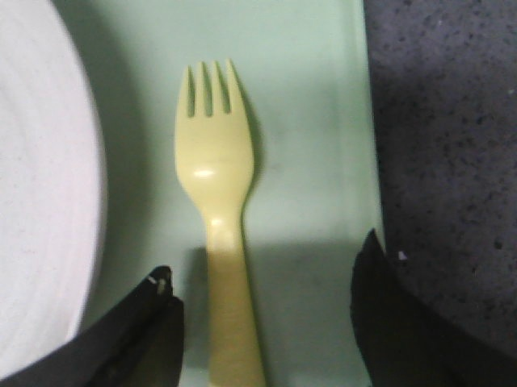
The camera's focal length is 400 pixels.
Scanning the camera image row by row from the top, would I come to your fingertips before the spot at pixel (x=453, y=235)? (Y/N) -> N
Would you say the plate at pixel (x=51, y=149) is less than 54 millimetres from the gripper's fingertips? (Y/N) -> N
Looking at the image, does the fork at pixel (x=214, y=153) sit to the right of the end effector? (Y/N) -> N
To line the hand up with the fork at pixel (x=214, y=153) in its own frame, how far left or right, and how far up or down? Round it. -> 0.02 metres to the left, 0.03 metres up
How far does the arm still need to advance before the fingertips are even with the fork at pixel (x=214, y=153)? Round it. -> 0.03 metres
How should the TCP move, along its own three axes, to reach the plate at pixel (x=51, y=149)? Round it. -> 0.08 metres to the left, 0.03 metres up, 0.04 metres forward
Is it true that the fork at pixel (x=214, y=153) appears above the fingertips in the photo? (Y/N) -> Y
